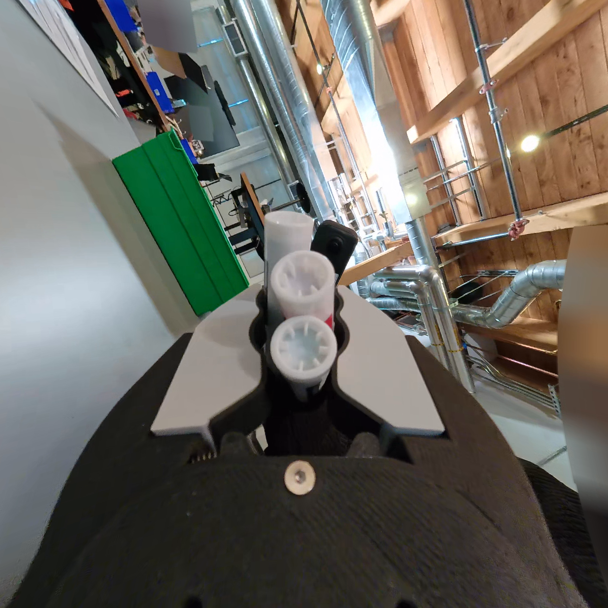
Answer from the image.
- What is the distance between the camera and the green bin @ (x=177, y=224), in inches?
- 16.1 in.
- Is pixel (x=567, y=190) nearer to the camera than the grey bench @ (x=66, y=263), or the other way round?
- The grey bench @ (x=66, y=263).
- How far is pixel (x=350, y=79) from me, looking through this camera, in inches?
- 104.2 in.
